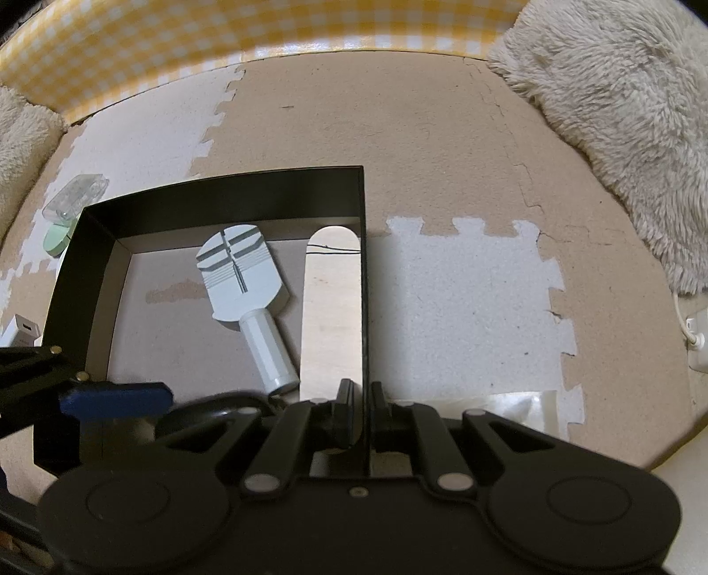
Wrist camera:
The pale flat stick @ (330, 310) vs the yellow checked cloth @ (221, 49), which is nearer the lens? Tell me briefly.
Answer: That would be the pale flat stick.
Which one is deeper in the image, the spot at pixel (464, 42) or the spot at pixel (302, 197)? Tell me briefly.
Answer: It's the spot at pixel (464, 42).
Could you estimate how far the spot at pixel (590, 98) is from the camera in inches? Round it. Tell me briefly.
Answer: Its depth is about 8 in.
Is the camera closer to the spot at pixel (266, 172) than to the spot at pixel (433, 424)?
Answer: No.
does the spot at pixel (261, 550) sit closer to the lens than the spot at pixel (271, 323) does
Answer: Yes.
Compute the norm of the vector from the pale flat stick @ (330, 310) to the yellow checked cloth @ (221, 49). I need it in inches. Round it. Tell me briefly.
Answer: ~16 in
